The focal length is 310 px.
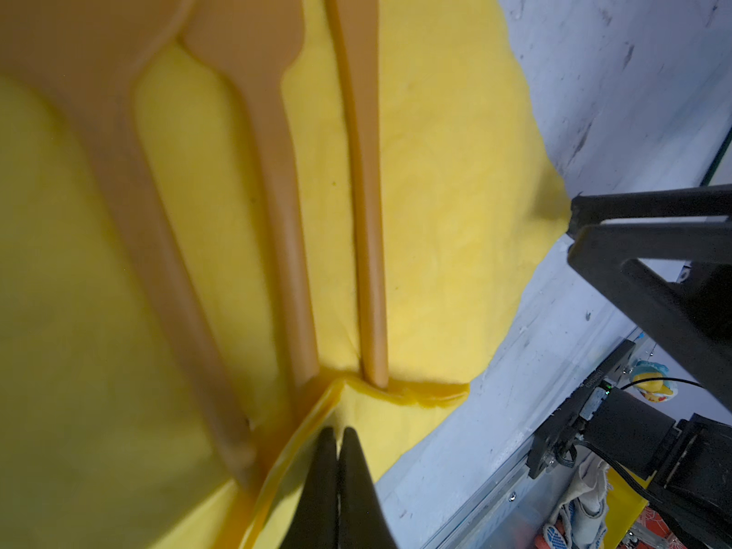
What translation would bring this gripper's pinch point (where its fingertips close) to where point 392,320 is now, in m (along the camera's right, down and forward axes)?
(0.016, -0.036, 0.006)

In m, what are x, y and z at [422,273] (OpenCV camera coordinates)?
(0.017, 0.000, 0.100)

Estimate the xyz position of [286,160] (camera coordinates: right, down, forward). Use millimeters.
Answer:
(-16, -21, 59)

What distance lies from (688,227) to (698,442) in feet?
1.032

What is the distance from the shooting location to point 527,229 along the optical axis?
13.0 centimetres

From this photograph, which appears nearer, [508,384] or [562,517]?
[508,384]

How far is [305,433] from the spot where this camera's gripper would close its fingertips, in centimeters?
1.7

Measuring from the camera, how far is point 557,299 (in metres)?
0.198

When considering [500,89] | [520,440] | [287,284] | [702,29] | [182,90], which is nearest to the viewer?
[182,90]

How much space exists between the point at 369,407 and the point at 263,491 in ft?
0.121

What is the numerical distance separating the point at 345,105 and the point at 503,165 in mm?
62

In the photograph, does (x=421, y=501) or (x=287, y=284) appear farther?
(x=421, y=501)

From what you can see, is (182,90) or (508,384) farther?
(508,384)

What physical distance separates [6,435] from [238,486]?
2.00 inches

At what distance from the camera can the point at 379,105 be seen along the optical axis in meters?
0.068

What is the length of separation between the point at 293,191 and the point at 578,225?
14.2 cm

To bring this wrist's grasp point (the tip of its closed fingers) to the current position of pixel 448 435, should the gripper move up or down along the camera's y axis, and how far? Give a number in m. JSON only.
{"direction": "down", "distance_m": 0.033}

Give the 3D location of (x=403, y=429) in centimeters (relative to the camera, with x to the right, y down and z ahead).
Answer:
(1.4, 5.5, 11.9)

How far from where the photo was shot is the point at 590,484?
0.521 m

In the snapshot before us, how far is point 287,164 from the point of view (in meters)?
0.060

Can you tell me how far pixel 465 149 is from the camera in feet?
0.294

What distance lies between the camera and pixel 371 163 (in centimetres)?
7.2

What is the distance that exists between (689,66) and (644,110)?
0.166ft

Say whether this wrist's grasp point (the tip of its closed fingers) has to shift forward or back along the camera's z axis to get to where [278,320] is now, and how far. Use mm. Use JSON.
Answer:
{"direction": "back", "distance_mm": 21}

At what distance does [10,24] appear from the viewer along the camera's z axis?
0.111 ft

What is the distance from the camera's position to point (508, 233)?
4.75 inches

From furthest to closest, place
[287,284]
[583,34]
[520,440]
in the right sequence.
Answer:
[520,440] > [583,34] > [287,284]
